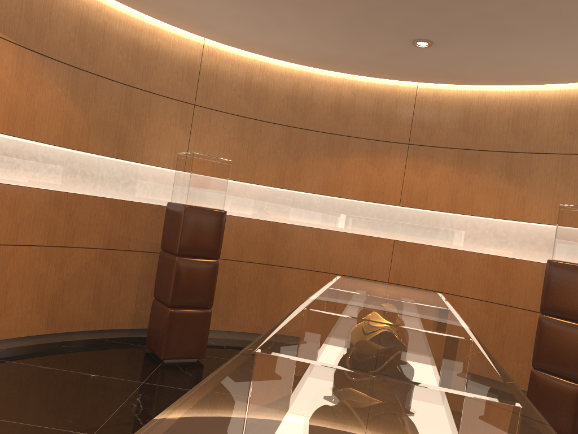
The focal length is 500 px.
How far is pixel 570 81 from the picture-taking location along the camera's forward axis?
5.08 meters

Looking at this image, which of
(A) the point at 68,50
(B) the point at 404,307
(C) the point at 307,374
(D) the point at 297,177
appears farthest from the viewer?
(D) the point at 297,177

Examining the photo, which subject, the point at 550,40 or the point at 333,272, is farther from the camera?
the point at 333,272

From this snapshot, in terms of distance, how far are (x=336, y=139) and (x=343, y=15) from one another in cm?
190

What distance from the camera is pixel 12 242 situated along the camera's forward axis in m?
4.31

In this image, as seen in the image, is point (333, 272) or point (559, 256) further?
point (333, 272)

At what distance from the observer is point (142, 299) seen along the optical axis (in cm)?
537

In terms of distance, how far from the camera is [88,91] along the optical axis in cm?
474

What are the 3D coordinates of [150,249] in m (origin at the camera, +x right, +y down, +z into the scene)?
(-1.48, 0.35, 5.38)

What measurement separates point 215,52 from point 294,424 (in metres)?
5.39

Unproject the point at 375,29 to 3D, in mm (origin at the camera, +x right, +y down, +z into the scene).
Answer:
(778, -1685, 4495)

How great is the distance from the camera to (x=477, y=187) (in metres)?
5.66

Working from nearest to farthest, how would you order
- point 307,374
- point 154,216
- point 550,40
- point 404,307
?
point 307,374, point 404,307, point 550,40, point 154,216

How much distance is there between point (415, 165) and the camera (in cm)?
592

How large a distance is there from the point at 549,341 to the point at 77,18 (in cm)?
508

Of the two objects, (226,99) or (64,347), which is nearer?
(64,347)

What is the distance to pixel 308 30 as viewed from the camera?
4.78 meters

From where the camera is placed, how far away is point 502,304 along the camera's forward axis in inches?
214

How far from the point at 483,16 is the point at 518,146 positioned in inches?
78.4

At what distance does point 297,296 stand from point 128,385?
2.47 metres

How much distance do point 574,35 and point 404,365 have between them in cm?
396

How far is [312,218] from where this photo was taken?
6028mm

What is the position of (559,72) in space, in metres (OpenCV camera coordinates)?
(2.64, -1.41, 4.88)
